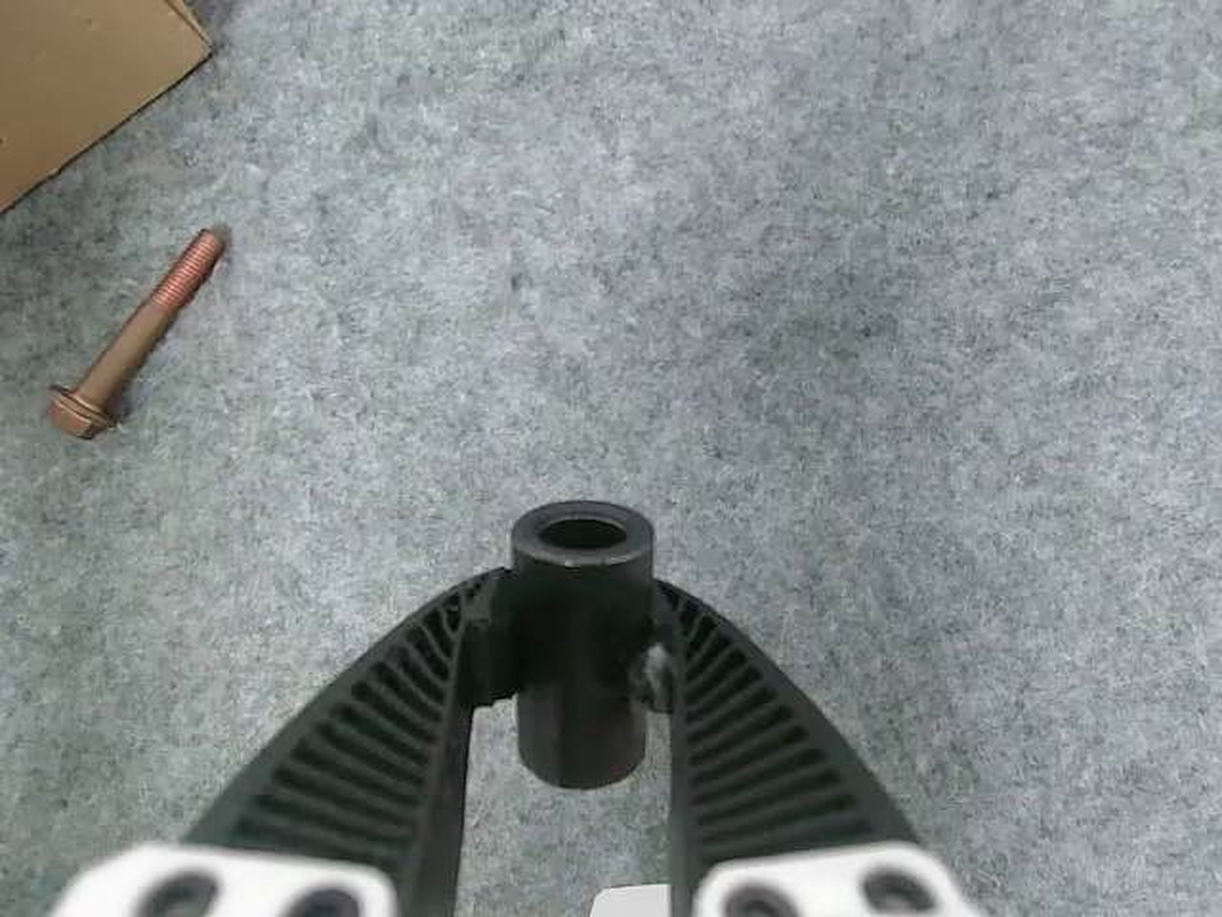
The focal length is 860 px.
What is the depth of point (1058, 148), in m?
0.262
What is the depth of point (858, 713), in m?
0.245
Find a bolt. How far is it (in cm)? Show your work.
Location: (132, 337)
Edges: (61, 429), (221, 259)
Size in pixels = sqrt((221 - 61)**2 + (429 - 259)**2) = 233 px
Physical size ~ 7.0 cm
Depth = focal length * physical size / size in pixels = 860 * 7.0 / 233 = 25.8 cm
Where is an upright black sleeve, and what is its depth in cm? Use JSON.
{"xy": [579, 660], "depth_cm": 12.2}
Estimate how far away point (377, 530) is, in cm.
26.4
